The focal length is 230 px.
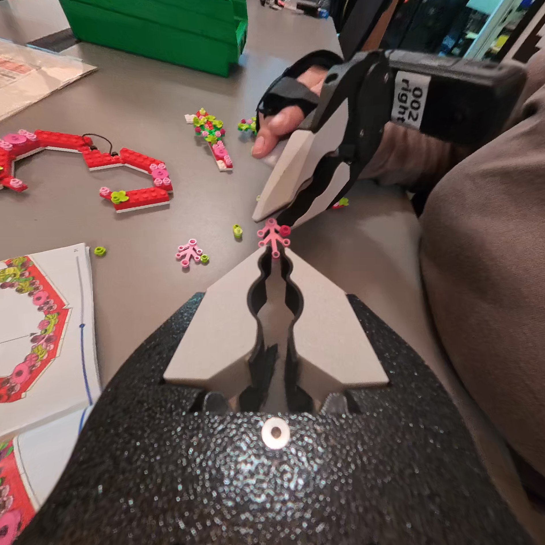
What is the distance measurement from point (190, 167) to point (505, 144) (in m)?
0.313

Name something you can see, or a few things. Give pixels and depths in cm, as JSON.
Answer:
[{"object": "red heart frame sections", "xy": [141, 200], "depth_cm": 22.1}, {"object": "green bin", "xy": [159, 30], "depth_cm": 39.2}, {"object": "dark red flower stud", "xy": [284, 230], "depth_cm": 15.3}, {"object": "small flowered strip", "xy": [211, 134], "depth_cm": 30.2}, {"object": "lime stud", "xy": [204, 258], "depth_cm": 20.5}, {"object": "grey counter", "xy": [147, 95], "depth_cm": 35.0}]

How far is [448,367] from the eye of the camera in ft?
0.649

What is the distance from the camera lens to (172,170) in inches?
10.59

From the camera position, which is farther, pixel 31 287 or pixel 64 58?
pixel 64 58

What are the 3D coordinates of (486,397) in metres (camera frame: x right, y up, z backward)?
(0.159, -0.093, -0.170)

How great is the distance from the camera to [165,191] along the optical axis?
0.757 feet

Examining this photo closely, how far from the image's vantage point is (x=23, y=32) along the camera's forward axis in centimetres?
38.5

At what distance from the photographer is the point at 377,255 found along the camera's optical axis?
0.845ft

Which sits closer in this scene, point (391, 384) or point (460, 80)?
point (391, 384)

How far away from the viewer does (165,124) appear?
1.041 ft

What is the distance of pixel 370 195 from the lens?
1.054 feet

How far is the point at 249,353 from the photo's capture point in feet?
0.232

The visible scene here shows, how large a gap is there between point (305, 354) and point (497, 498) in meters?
0.046

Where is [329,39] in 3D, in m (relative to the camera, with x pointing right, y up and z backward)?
(0.236, 0.965, -0.957)

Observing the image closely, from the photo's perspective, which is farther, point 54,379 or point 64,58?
point 64,58

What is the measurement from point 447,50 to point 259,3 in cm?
258.0

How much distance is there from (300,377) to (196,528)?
0.135 feet
